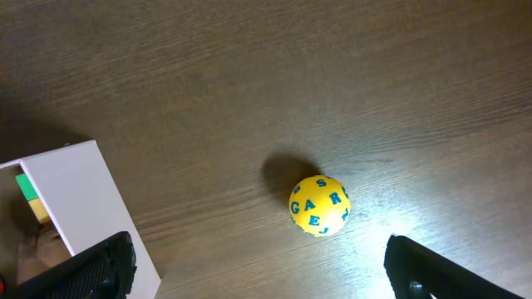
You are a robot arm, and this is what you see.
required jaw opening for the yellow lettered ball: 6.0 cm
